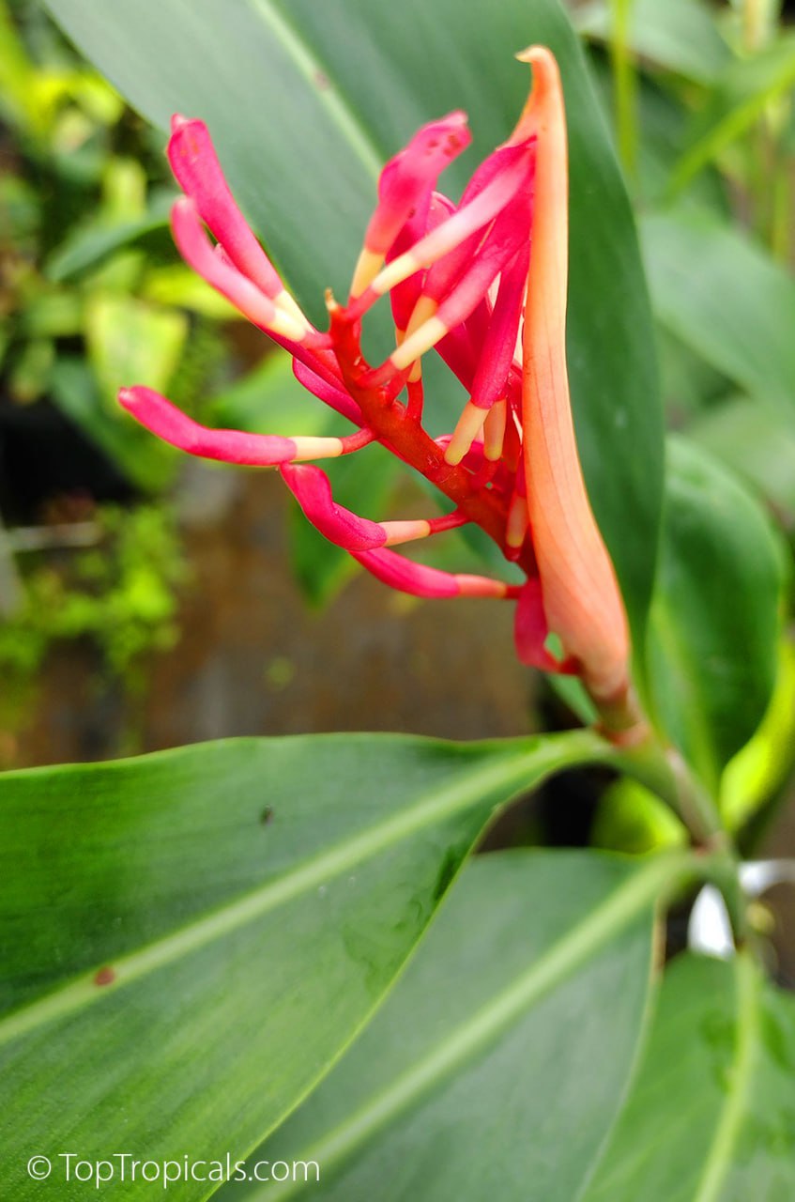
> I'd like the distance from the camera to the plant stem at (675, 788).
17.6 centimeters
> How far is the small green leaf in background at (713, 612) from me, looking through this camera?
20.4 centimeters
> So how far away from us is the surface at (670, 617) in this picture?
20.8 centimeters
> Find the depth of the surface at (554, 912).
18.7 centimeters
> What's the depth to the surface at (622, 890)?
18.9 centimeters
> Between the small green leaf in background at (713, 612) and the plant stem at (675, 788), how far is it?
4.0 centimeters
